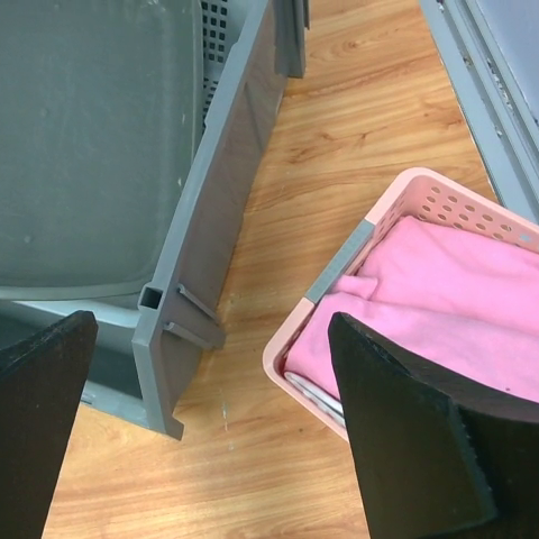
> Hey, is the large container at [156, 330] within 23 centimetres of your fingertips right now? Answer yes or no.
yes
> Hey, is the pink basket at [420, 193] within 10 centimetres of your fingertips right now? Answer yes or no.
no
